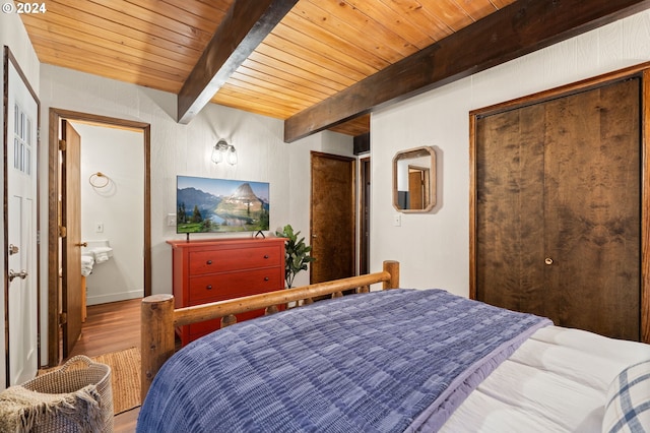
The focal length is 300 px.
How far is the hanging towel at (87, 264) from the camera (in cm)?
338.8
